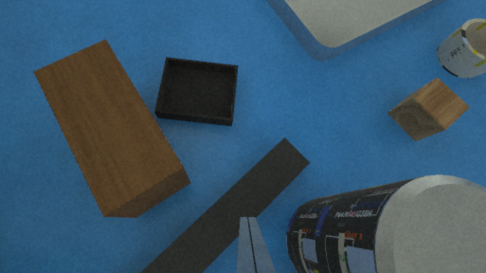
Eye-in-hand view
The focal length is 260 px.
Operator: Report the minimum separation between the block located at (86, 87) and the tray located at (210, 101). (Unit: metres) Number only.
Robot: 0.004
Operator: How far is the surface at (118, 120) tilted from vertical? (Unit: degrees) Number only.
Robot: 90
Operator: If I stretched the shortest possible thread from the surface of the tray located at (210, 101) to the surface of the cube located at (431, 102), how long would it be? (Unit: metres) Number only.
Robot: 0.144
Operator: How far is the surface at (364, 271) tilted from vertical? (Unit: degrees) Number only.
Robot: 0
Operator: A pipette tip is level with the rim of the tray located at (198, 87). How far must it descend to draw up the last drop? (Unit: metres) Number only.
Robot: 0.012
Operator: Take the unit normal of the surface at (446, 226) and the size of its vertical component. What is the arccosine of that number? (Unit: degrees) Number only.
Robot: 0
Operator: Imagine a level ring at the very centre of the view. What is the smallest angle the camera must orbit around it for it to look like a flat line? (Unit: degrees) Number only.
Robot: 71
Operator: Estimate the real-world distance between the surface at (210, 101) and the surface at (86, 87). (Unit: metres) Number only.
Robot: 0.104
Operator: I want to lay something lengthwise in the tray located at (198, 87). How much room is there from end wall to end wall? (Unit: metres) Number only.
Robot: 0.062
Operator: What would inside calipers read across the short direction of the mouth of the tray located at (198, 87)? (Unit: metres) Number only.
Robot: 0.050
